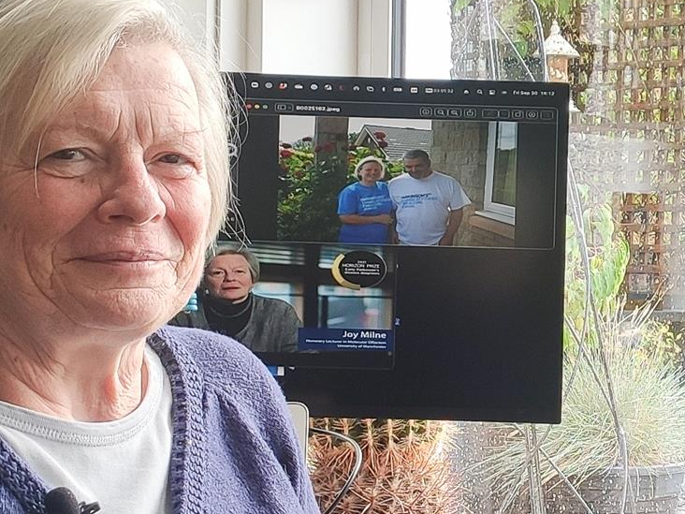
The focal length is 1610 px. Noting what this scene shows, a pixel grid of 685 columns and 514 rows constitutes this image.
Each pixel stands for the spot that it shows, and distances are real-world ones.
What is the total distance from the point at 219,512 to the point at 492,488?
1.05 meters

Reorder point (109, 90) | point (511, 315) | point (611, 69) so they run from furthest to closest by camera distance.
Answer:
point (611, 69) > point (511, 315) > point (109, 90)

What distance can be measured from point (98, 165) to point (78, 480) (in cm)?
26

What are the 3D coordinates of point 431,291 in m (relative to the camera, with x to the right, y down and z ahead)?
(0.10, 0.04, 1.88)

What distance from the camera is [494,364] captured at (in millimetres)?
1876

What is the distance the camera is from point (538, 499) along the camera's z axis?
229 cm

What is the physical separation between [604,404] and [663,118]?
1.31ft

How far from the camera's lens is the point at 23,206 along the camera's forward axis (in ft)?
4.29

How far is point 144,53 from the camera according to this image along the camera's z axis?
1.37m

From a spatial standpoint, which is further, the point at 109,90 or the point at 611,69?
the point at 611,69

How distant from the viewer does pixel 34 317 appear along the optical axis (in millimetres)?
1312

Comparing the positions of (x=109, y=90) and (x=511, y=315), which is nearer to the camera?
(x=109, y=90)

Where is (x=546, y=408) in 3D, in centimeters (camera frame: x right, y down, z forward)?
(24, 18, 187)

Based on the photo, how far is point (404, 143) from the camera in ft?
6.16

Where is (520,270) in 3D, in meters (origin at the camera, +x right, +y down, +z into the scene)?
(0.21, 0.02, 1.87)

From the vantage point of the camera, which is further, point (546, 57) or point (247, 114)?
point (546, 57)

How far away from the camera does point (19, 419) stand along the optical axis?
50.6 inches

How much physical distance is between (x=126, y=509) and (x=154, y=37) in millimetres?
400

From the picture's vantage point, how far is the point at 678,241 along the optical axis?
83.9 inches

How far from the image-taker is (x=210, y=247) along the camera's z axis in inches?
61.0

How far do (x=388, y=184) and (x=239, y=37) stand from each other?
2.57 feet

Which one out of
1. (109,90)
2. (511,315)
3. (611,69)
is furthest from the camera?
(611,69)

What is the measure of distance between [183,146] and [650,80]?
0.99 m
